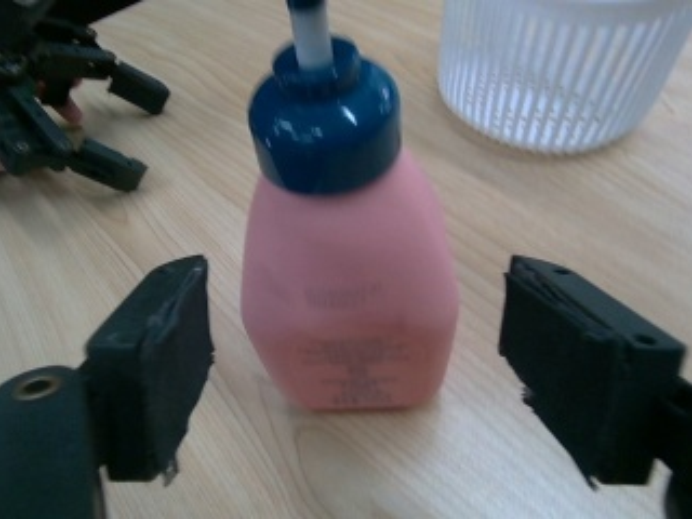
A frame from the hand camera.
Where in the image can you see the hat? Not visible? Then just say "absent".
absent
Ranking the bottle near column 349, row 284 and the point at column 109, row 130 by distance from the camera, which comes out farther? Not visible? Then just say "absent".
Ranking the bottle near column 349, row 284 and the point at column 109, row 130 by depth, the farther comes out as the point at column 109, row 130.
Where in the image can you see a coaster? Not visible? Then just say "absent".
absent
